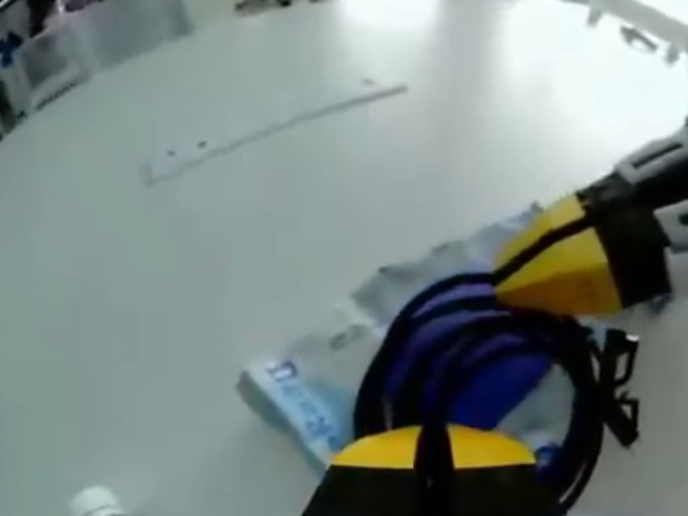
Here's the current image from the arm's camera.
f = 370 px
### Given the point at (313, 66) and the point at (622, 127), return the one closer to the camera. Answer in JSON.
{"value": "point at (622, 127)"}

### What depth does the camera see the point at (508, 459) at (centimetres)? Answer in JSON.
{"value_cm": 7.7}

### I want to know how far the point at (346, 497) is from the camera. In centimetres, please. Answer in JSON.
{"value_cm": 7.2}

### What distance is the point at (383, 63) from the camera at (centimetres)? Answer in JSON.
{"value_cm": 44.5}

